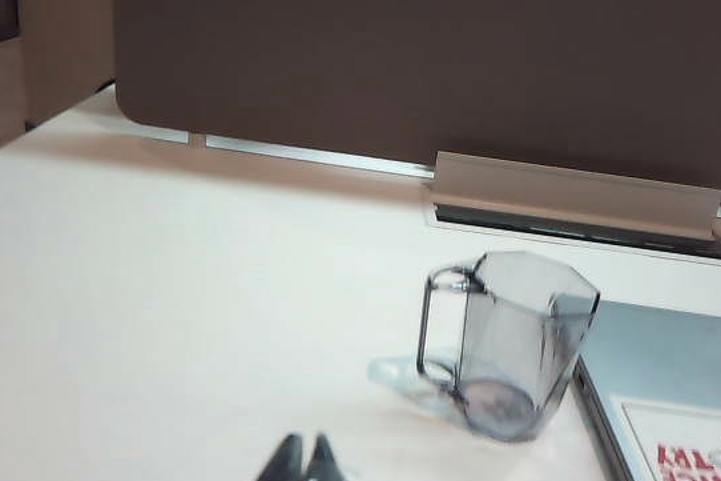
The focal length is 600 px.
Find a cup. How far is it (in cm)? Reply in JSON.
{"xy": [518, 345], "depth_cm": 36.3}
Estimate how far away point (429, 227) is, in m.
0.682
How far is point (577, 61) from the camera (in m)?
0.733
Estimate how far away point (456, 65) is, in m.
0.740
